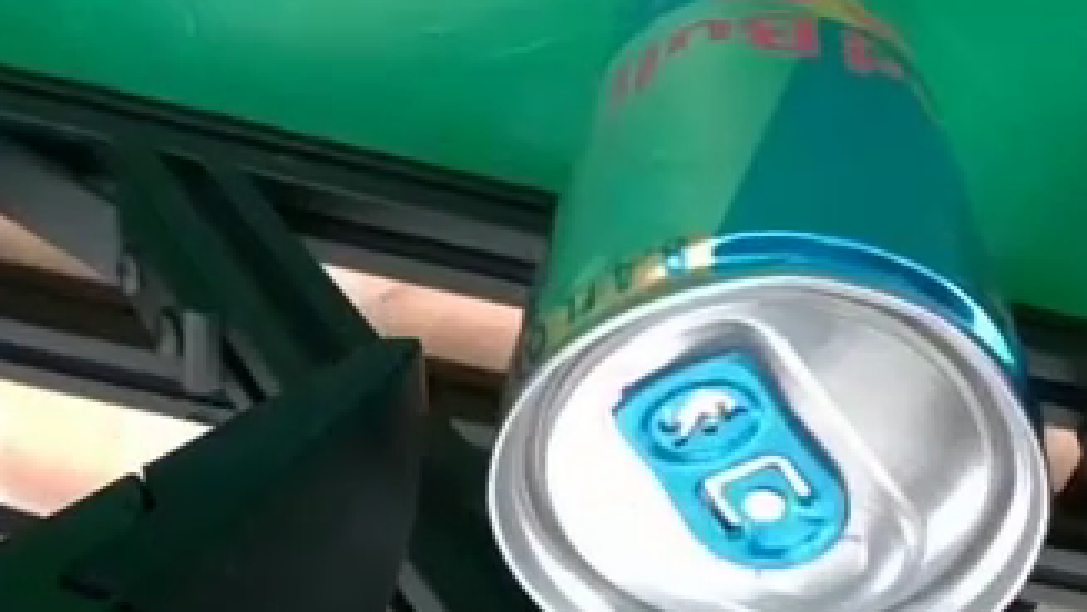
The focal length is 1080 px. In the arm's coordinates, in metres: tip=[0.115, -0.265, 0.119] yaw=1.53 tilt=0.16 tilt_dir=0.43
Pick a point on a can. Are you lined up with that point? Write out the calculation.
Can: at (729, 417)
Going straight down, the gripper lands at: (744, 316)
Offset right in the picture ~ -0.001 m
Offset up in the picture ~ -0.013 m
Picture right, in the arm's axes = (cos(yaw), sin(yaw)) = (cos(1.53), sin(1.53)) = (0.041, 0.999)
Picture up, in the arm's axes = (-sin(yaw), cos(yaw)) = (-0.999, 0.041)
Move = offset right * picture right + offset up * picture up = -0.001 * (0.041, 0.999) + (-0.013) * (-0.999, 0.041) = (0.013, -0.002) m
Target = tip + move = (0.115, -0.265) + (0.013, -0.002) = (0.128, -0.267) m
Distance to move = sqrt(0.013**2 + (-0.002)**2) = 0.013 m
Lined up (within 0.02 m)? 0.013 < 0.02, so yes
